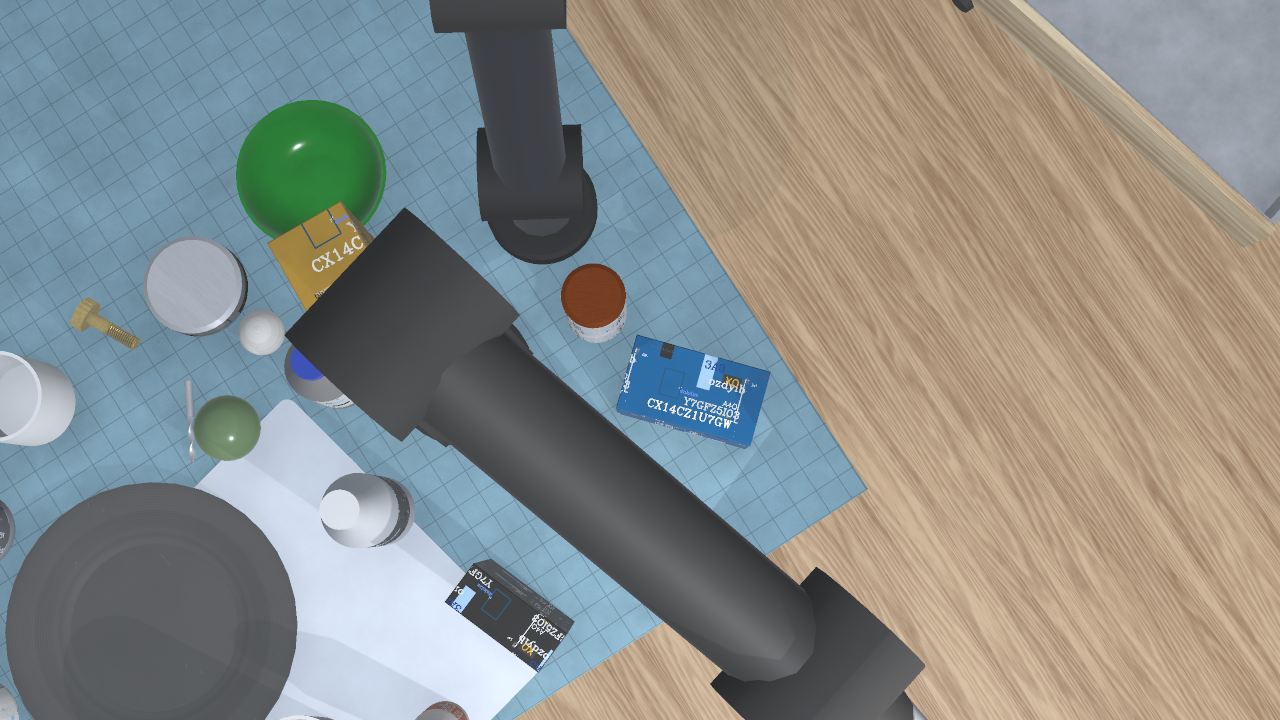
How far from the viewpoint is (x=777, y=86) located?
2.356 m

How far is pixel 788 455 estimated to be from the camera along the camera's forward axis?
5.423 feet

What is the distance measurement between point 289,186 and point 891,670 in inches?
30.12

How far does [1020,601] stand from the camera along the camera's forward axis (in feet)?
7.554

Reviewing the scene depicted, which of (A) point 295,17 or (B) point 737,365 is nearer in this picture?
(B) point 737,365

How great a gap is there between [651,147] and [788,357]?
12.26 inches

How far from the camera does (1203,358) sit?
7.639 feet

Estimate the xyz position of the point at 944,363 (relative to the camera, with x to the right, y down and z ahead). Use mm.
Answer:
(375, 4, 2327)

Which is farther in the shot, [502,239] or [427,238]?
[502,239]

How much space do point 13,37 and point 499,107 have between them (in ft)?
2.004

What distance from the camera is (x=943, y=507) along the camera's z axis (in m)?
2.312

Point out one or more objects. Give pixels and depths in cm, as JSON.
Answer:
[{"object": "box", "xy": [692, 392], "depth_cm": 157.7}, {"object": "ball", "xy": [227, 428], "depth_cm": 159.6}]

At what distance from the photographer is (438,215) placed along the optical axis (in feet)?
5.480

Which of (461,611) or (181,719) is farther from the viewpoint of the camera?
(181,719)

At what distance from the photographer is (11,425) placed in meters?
1.649

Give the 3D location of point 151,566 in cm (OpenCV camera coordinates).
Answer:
(-42.3, 17.9, 163.8)

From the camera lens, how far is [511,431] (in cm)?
109.5

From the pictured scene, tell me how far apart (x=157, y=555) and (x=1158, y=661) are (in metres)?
1.253
